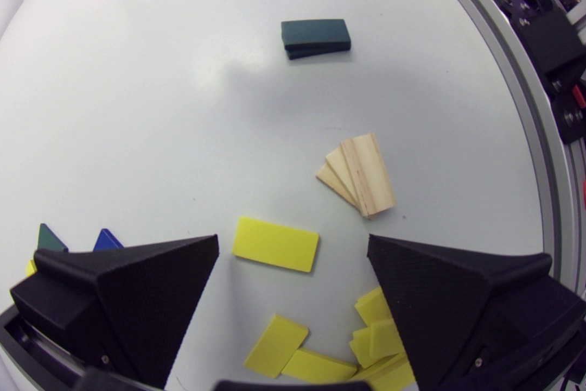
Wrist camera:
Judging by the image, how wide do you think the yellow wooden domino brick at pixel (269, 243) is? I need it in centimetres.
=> Around 2.1cm across.
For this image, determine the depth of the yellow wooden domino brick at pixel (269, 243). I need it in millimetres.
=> 123mm, roughly.
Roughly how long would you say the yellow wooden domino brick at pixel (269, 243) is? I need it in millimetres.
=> It measures roughly 42mm.
